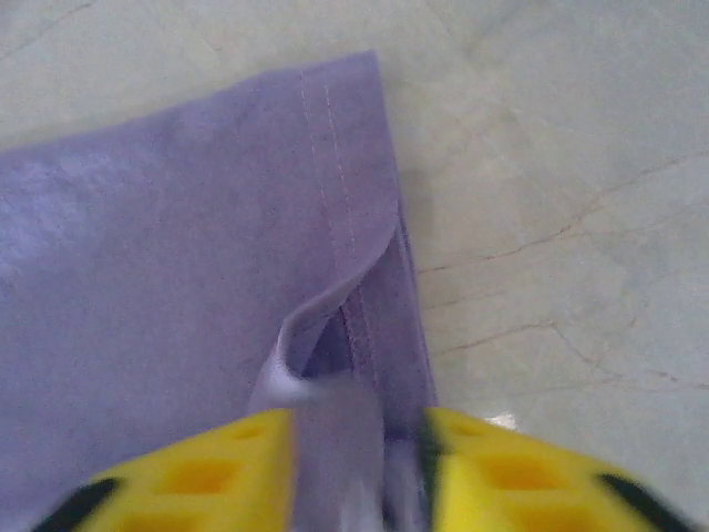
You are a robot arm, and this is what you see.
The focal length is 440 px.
<question>If I'm looking through this camera, how far away is point (109, 88)?</question>
<answer>13.5 cm</answer>
<question>So is point (26, 415) further from the camera than 8.7 cm, would you say?</question>
<answer>yes</answer>
<question>What depth would a depth sensor at the camera report for point (373, 32)?</question>
<answer>12.6 cm</answer>
<question>How far away does point (605, 73) sit from the point where this was shot?</question>
<answer>12.2 cm</answer>
<question>i need the depth for point (575, 194)</question>
<answer>12.8 cm</answer>
<question>How far away does point (681, 371) sit from the point where this was shot?</question>
<answer>13.2 cm</answer>
